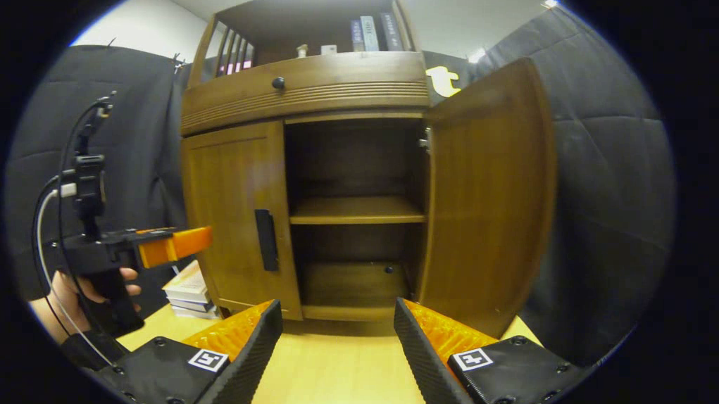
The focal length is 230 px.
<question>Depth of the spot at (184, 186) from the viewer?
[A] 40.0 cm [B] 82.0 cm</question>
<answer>A</answer>
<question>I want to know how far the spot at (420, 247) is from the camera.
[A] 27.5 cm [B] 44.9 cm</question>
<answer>B</answer>
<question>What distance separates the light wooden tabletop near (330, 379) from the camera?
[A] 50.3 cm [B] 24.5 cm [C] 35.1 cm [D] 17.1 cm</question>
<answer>C</answer>
